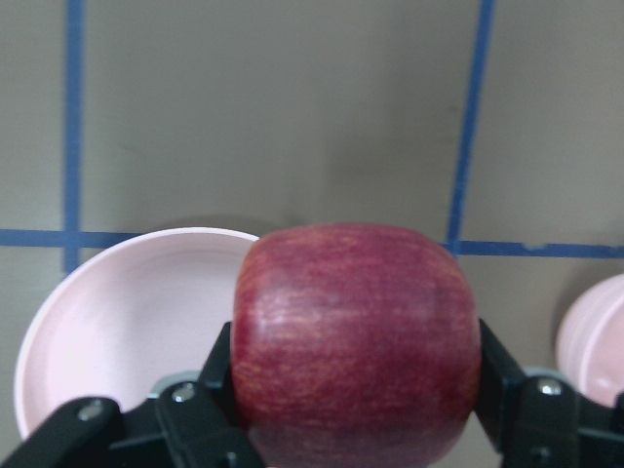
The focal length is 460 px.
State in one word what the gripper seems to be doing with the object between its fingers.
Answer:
Holding
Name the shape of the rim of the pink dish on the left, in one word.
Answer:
Round
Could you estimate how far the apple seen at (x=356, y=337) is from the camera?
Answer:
~4.4 in
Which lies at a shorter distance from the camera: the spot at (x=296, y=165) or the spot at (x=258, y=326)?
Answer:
the spot at (x=258, y=326)
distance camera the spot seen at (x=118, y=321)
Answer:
~10.8 in
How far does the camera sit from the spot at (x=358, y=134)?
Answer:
~11.4 in
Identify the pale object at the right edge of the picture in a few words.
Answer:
A pink cup or bowl
